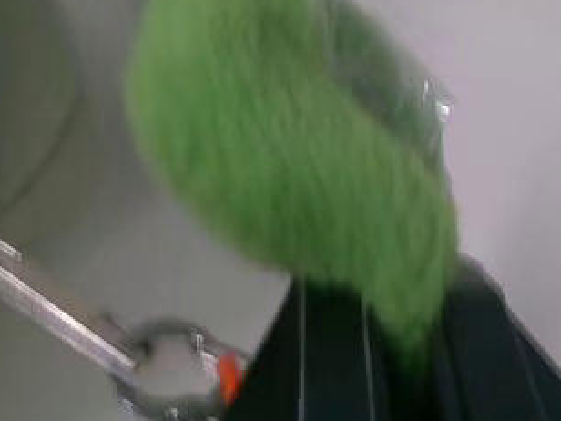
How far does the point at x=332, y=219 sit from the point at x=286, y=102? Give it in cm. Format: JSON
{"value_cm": 1.2}

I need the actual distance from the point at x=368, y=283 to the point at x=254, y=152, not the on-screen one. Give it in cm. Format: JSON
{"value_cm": 1.7}

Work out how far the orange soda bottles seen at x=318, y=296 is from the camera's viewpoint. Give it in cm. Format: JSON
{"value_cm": null}

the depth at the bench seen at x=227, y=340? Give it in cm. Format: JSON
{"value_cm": null}

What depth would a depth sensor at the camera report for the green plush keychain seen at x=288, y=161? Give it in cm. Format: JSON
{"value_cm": 6.8}

